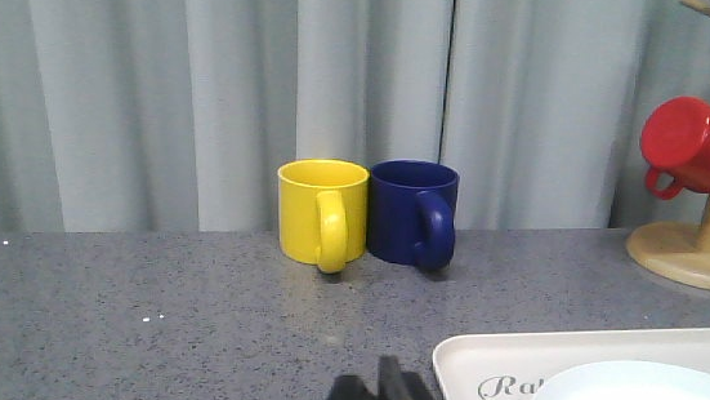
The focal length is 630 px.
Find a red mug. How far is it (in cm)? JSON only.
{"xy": [701, 145], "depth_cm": 53.1}
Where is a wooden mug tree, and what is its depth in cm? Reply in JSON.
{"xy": [706, 256], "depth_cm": 63.4}
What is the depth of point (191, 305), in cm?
53.4
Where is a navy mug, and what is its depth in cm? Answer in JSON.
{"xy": [412, 194], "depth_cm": 57.9}
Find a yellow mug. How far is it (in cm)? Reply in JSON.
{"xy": [324, 191], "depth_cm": 57.5}
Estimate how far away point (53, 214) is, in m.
0.680
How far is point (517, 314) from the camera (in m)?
0.540
